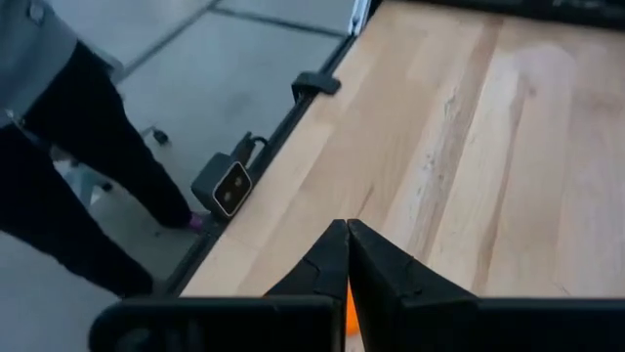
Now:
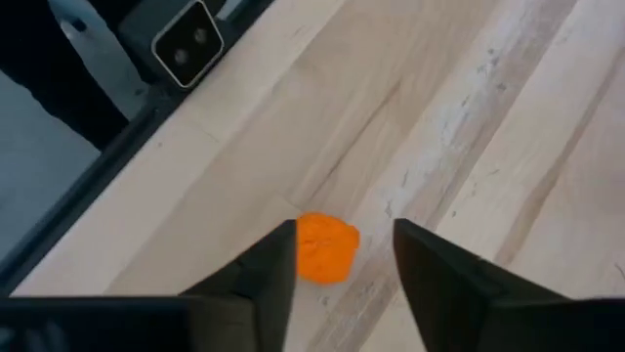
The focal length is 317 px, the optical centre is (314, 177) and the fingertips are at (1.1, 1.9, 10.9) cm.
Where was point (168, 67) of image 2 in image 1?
[221, 205]
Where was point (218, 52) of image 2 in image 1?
[248, 190]
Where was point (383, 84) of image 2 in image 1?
[362, 189]
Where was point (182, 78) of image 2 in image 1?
[228, 210]
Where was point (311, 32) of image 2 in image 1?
[306, 168]
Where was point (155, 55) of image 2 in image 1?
[214, 198]
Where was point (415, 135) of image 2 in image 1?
[391, 218]
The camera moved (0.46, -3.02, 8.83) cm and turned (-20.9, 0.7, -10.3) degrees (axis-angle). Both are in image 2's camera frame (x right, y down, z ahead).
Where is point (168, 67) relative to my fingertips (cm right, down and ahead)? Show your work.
In image 1: (221, 205)
Lens distortion: small
Without the rotation = (221, 205) rotated by (20.9, -0.7, 10.3) degrees = (220, 69)
Shift in x = 220 − 168 = 52 px
Pixels from centre = 220 − 314 = -94 px
Depth = (focal length × move right − pixels from centre × move ahead) / shift = (317 × 0.46 − (-94) × 8.83) / 52 = (145.82 − (-830.02)) / 52 = 975.84 / 52 = 18.8 cm
Right of the camera = (x − centre x) × depth / focal length = (168 − 314) × 18.8 / 317 = -8.7 cm
Down from the camera = (y − centre y) × depth / focal length = (67 − 177) × 18.8 / 317 = -6.5 cm
Offset = (right, down, depth) − fingertips = (-8.7, -6.5, 18.8) − (1.1, 1.9, 10.9) = (-9.8, -8.4, 7.9) cm
Between the fingers? no
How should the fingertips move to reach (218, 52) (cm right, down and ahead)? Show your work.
In image 1: (248, 190)
Lens distortion: small, but the point shifts too little to triangulate reliably
Depth ≈ 21.4 cm
Right of the camera = (x − centre x) × depth / focal length = (218 − 314) × 21.4 / 317 = -6.5 cm
Down from the camera = (y − centre y) × depth / focal length = (52 − 177) × 21.4 / 317 = -8.4 cm
Offset = (right, down, depth) − fingertips = (-6.5, -8.4, 21.4) − (1.1, 1.9, 10.9) = (-7.6, -10.3, 10.5) cm
Between the fingers? no
